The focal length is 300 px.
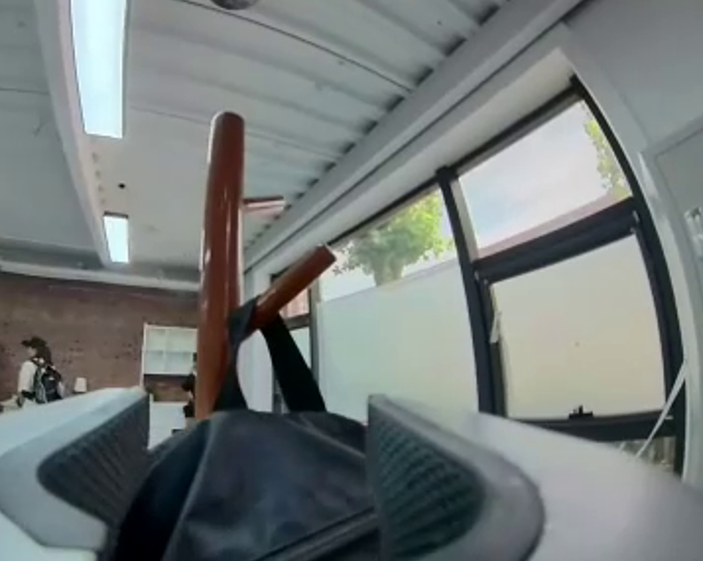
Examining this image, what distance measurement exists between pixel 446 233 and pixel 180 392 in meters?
3.982

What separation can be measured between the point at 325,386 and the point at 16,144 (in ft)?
11.074

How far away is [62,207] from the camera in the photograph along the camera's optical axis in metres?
1.914

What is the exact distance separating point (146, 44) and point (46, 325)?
4.119 meters

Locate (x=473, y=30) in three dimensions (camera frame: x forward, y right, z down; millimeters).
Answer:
(1278, 726, -1241)

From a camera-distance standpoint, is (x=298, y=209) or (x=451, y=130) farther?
(x=298, y=209)

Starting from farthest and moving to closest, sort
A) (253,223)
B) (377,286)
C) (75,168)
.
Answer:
(253,223)
(377,286)
(75,168)

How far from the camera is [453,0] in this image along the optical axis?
1.116 metres

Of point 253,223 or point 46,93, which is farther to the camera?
point 253,223

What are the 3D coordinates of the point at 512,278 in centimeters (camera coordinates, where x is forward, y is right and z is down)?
(160.3, 86.2, 0.0)

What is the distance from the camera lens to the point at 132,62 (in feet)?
3.281

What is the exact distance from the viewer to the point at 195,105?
1402mm

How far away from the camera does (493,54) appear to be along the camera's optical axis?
1.230 metres

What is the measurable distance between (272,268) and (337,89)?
2.459 meters

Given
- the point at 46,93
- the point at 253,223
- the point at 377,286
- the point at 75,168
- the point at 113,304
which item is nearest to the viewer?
the point at 46,93

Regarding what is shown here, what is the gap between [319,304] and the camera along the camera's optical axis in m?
3.029

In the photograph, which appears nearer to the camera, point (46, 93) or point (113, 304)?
point (46, 93)

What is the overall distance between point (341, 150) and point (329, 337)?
5.521 feet

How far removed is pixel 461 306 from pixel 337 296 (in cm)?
125.3

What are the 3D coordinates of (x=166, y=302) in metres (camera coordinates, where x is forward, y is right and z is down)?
(3.906, -2.752, 0.387)

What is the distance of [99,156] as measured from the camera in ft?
5.048

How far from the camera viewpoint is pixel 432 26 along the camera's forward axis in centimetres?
124.8

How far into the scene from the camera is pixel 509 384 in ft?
5.158
